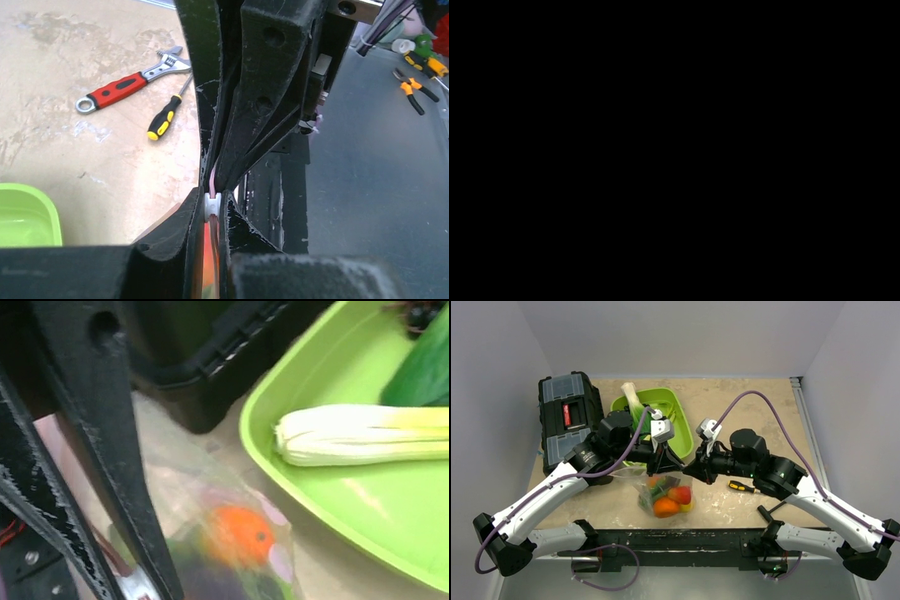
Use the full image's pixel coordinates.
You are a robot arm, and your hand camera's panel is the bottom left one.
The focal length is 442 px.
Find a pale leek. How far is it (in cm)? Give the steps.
Location: (429, 431)
Opposite edges: (435, 407), (437, 459)
Apparent size = √((437 - 435)² + (459 - 407)²) = 52 px
Physical size ≈ 4.8 cm
Depth = focal length × physical size / apparent size = 442 × 4.8 / 52 = 40.8 cm
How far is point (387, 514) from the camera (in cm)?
41.8
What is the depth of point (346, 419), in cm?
42.4
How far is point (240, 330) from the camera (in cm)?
41.0
